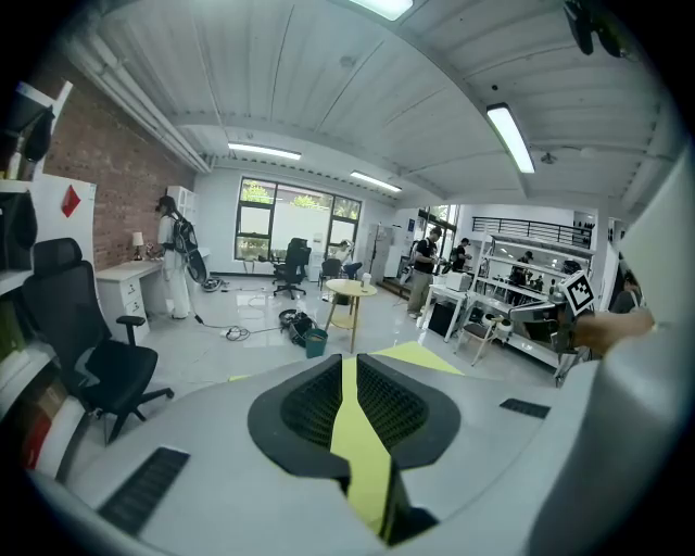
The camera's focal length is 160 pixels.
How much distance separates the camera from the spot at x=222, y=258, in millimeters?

Roughly 4924 mm

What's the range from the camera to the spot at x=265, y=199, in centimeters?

Roughly 533.0 cm

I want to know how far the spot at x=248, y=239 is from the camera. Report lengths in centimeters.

Roughly 539.3 cm

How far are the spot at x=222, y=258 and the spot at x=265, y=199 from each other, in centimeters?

Roughly 261.4 cm

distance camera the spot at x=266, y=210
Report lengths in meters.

Roughly 5.451 m

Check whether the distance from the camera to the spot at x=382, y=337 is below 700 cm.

Yes

